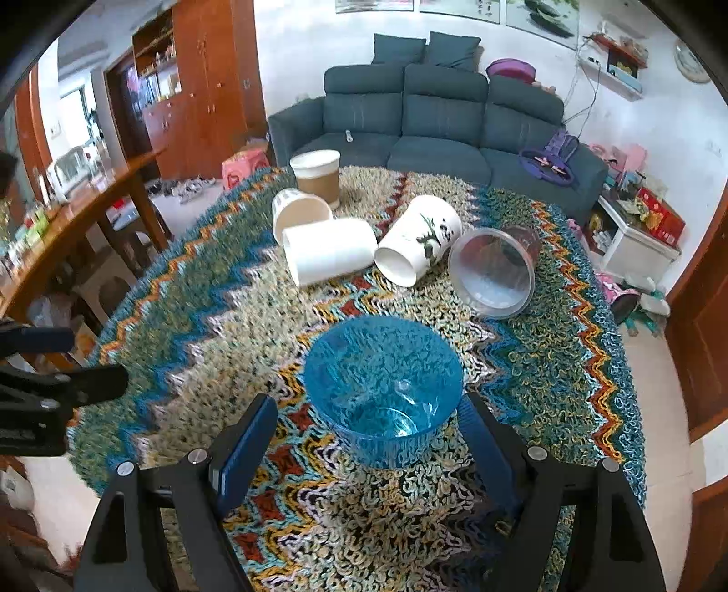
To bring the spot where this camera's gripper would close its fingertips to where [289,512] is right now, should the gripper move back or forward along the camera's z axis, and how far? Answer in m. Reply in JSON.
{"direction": "forward", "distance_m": 0.026}

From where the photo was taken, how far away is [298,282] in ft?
0.875

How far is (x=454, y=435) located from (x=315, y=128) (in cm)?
202.5

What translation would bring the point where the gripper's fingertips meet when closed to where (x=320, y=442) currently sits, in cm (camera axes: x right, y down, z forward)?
(-3.6, 5.2, 6.1)

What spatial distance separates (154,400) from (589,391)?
0.424 m

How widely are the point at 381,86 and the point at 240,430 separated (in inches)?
83.59

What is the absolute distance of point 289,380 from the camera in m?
0.225

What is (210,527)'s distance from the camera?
46 millimetres

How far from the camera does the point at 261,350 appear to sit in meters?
0.243

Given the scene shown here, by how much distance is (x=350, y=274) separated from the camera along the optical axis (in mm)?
303

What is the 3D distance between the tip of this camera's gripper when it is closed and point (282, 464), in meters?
0.105

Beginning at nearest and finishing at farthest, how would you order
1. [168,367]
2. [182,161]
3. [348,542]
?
[348,542]
[168,367]
[182,161]

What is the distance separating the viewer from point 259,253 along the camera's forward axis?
13.27 inches

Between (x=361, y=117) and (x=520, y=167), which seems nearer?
(x=520, y=167)

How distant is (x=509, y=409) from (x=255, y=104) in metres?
2.650

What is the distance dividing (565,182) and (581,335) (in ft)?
4.902

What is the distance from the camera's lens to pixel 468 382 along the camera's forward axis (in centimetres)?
22.2

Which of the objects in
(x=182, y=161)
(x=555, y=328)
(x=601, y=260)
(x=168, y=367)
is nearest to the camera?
(x=168, y=367)

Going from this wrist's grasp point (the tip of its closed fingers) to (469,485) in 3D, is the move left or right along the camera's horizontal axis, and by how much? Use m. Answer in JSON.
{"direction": "right", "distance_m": 0.071}

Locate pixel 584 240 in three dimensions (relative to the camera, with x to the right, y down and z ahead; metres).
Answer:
(1.389, -0.518, 1.353)

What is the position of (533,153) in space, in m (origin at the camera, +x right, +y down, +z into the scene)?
(1.077, -1.090, 1.352)

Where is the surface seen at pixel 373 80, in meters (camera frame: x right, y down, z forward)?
(0.034, -1.643, 1.392)

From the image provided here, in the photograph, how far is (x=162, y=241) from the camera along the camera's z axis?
110.3 cm

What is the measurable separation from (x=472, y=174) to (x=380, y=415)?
1.472 m

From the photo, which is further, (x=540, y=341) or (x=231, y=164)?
(x=231, y=164)

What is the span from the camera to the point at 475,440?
0.300 ft

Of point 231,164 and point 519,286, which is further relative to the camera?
point 231,164
